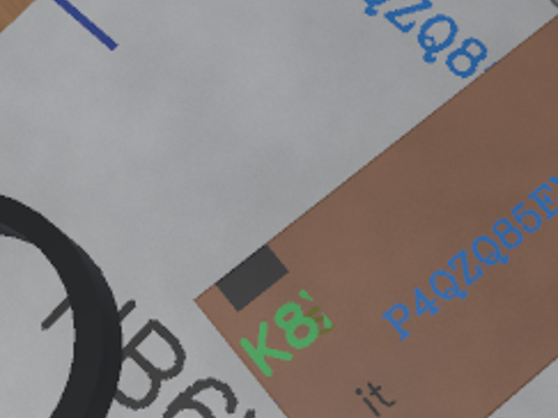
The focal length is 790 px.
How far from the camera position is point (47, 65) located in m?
0.271

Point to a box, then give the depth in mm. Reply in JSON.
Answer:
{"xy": [474, 253], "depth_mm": 220}

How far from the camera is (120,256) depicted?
25.1 cm

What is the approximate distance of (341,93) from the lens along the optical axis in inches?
10.38

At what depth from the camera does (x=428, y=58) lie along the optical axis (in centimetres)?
26.6

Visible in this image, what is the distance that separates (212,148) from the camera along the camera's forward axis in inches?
10.24

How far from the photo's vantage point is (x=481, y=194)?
22.4 cm

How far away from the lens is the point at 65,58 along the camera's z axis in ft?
0.889
